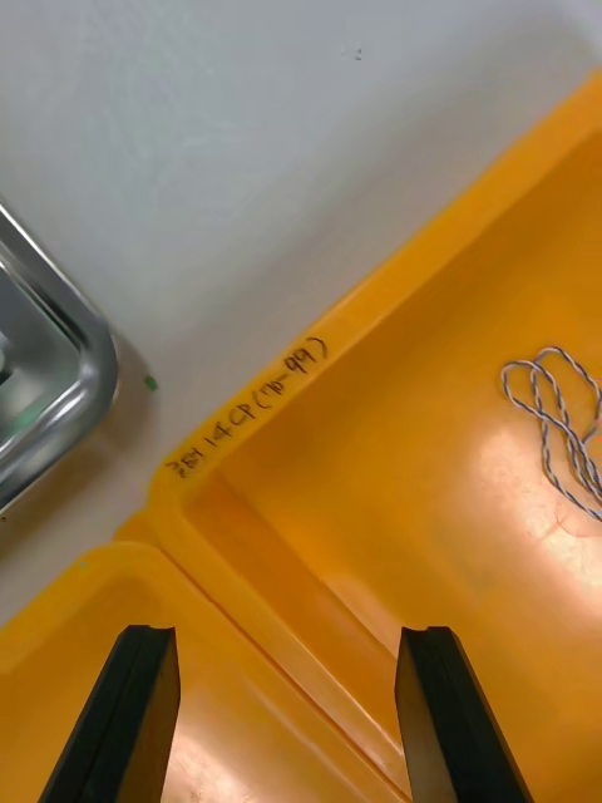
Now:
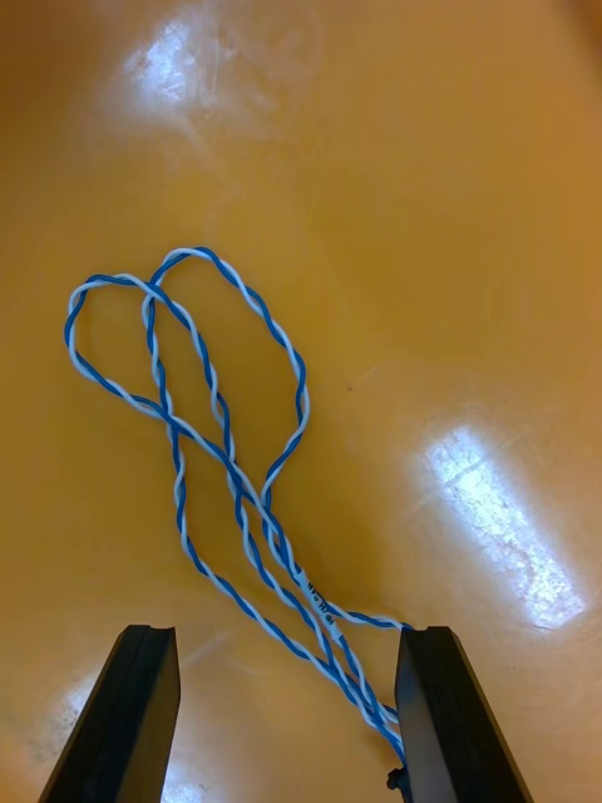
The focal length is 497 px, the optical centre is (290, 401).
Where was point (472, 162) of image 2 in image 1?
out of view
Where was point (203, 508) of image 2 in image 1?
[558, 460]
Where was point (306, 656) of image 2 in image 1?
out of view
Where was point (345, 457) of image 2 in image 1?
out of view
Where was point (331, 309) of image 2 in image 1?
out of view
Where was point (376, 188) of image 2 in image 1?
out of view
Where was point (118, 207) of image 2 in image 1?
[520, 334]
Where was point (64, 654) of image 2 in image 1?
[492, 538]
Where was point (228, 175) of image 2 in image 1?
[566, 316]
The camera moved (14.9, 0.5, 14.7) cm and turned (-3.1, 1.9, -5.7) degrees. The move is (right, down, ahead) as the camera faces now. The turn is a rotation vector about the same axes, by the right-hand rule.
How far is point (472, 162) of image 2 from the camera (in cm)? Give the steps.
Same point in image 1: out of view, so can't triangulate
Estimated depth ~ 10.5 cm
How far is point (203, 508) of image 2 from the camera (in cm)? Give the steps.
Same point in image 1: (558, 460)
Lens distortion: small
Corrected for the turn = (558, 460) rotated by (3.1, -1.9, 5.7) degrees = (530, 457)
Parallax in x = 530 - 203 = 327 px
Pixels from centre = 530 - 290 = 240 px
Depth = (focal length * move right - pixels from centre * move ahead) / parallax = (497 * 14.9 - 240 * 14.7) / 327 = (7405.3 - 3528) / 327 = 3877.3 / 327 = 11.9 cm
